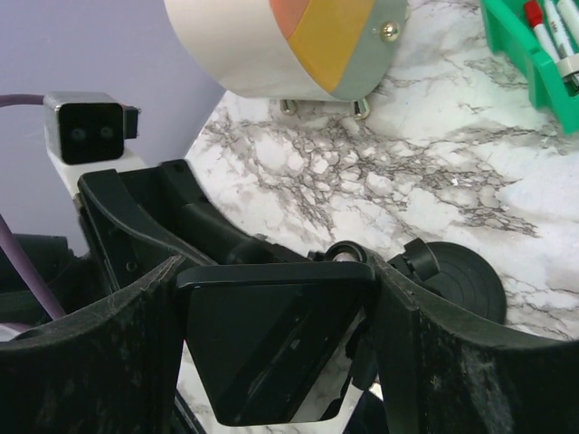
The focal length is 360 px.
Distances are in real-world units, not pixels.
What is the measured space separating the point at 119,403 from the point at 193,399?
428mm

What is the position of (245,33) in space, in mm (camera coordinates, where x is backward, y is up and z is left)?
(-336, 178, 44)

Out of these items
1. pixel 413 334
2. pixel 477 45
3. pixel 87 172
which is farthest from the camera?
pixel 477 45

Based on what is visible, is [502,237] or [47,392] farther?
[502,237]

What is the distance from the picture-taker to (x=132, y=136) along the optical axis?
253mm

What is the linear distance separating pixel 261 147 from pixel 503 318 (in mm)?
392

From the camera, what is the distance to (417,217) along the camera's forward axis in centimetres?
37.5

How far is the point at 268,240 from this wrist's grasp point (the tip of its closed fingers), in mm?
330

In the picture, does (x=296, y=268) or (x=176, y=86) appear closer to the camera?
(x=296, y=268)

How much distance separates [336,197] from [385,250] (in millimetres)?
95

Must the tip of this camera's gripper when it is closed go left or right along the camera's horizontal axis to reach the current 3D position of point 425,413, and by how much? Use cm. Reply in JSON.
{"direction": "right", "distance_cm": 3.7}

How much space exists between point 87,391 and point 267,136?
507mm

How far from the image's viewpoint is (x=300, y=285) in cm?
11.8

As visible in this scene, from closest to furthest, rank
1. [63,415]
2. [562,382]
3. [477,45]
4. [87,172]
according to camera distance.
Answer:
[562,382] → [63,415] → [87,172] → [477,45]

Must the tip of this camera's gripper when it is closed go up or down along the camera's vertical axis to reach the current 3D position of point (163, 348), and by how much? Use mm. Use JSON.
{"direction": "down", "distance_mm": 21}

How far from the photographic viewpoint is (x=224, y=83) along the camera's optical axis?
1.479 feet

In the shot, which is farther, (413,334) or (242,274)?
(242,274)

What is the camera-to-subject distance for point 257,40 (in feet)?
1.099

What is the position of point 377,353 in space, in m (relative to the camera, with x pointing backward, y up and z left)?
(-0.127, -0.048, -0.031)

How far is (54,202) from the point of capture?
0.592 m

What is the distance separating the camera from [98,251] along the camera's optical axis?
216 millimetres

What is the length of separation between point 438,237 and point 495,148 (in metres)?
0.106

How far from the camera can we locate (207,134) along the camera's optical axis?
2.115 feet

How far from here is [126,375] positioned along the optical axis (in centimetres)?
8.7

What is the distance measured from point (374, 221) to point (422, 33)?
26.0 cm

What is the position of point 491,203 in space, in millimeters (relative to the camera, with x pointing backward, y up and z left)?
(-338, 15, -192)

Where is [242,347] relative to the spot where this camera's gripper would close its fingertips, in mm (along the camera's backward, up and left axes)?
(14, -29, 13)
